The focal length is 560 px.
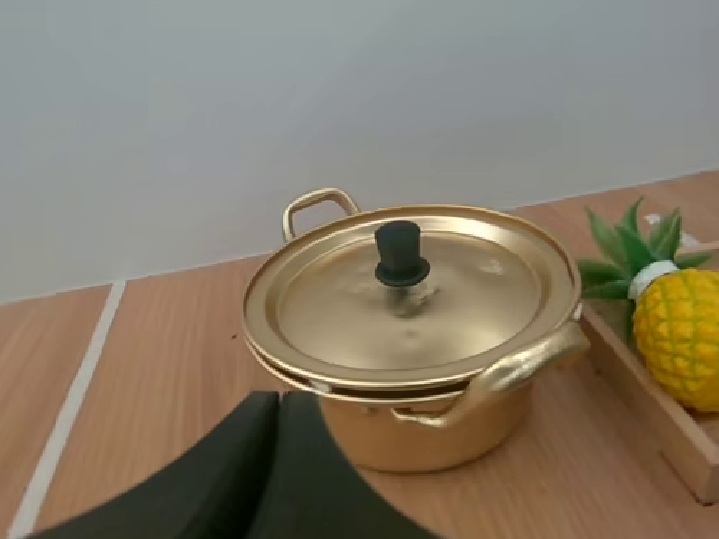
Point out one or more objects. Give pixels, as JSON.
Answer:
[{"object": "pot", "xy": [446, 431]}]

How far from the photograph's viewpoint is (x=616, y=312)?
1.051 ft

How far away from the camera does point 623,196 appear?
0.50 m

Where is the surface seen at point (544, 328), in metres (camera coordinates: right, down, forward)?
(0.077, 0.025, 0.235)

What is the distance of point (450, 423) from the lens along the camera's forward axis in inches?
8.62

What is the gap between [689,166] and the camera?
51.5 cm

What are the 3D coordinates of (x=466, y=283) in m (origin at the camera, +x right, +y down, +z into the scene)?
(0.053, 0.007, 0.277)

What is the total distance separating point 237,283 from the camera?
1.484 ft

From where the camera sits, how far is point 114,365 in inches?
14.89

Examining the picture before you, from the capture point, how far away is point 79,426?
330 mm

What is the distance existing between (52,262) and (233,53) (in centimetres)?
23.3

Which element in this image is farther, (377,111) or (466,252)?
(377,111)

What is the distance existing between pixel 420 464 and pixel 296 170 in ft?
0.90

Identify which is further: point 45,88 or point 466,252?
point 45,88

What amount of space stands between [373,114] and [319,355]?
10.05 inches

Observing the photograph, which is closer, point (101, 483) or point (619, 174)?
point (101, 483)

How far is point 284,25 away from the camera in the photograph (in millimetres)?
402

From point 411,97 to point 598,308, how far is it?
22.0cm
